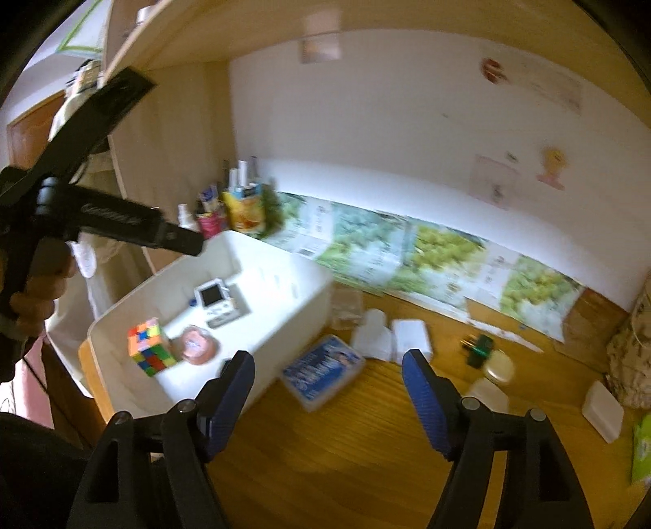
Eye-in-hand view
Which has more distance from the camera: the spot at pixel 293,375 or the spot at pixel 432,300?
A. the spot at pixel 293,375 B. the spot at pixel 432,300

B. the spot at pixel 432,300

please estimate depth for the spot at pixel 298,382
A. 57.3cm B. 26.0cm C. 11.8cm

B. 26.0cm

Looking at this photo, what's the depth of the spot at pixel 167,389?
A. 60.7cm B. 40.7cm C. 27.3cm

C. 27.3cm

Estimate the camera's range to the spot at pixel 342,477.
A. 20.5cm B. 85.8cm C. 42.0cm

A. 20.5cm

What distance is the spot at pixel 223,394 from the camera at?
A. 7.7cm B. 32.7cm C. 67.6cm D. 15.9cm

A. 7.7cm

how far away is the spot at pixel 343,94 from the camera in this shot
A. 21.8cm B. 33.2cm C. 14.3cm D. 50.5cm

B. 33.2cm

distance from the spot at pixel 342,477 to the spot at pixel 167,389?
A. 25.3cm B. 47.0cm

A. 25.3cm

